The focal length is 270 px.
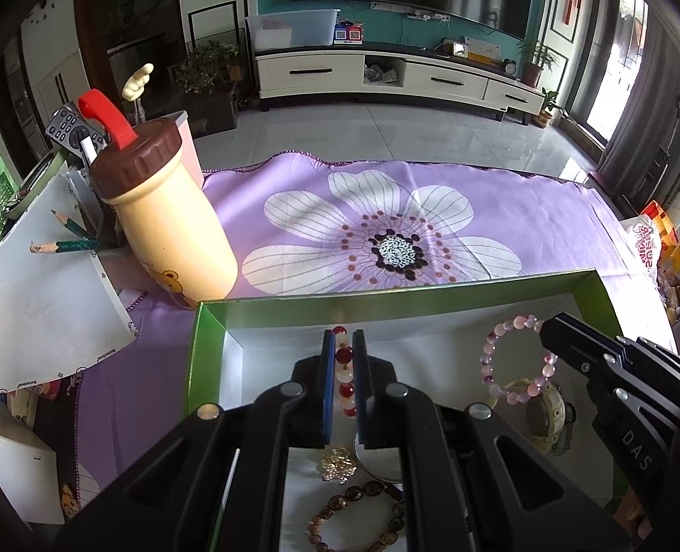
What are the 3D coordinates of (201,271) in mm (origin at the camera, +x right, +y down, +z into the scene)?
(-97, -3, 171)

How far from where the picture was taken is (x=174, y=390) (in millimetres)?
161

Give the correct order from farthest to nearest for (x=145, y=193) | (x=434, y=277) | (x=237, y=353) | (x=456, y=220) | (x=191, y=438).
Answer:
(x=456, y=220) → (x=434, y=277) → (x=237, y=353) → (x=145, y=193) → (x=191, y=438)

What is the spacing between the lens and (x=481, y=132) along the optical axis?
53.11 inches

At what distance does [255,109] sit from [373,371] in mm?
1780

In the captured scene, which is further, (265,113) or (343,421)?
(265,113)

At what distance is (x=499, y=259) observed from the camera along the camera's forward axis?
0.235 metres

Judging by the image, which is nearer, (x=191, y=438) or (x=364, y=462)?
(x=191, y=438)

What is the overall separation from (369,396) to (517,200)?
1.111 ft

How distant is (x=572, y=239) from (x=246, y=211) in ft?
1.347

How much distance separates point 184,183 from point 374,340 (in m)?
0.163

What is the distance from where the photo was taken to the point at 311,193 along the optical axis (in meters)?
0.277

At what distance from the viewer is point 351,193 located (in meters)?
0.279

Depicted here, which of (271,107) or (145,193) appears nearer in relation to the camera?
(145,193)

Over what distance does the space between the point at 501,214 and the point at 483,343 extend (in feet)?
0.569

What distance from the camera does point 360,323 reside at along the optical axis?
0.511 feet

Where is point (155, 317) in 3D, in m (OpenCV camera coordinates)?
(-0.160, 0.037, 0.191)

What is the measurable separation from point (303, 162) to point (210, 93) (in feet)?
4.484

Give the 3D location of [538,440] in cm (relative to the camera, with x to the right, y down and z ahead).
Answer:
(13.9, 11.7, 12.3)

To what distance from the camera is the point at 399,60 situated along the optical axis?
3.869 feet

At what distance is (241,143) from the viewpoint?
46.67 inches

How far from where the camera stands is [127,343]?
149 mm

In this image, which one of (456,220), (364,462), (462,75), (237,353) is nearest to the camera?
(364,462)
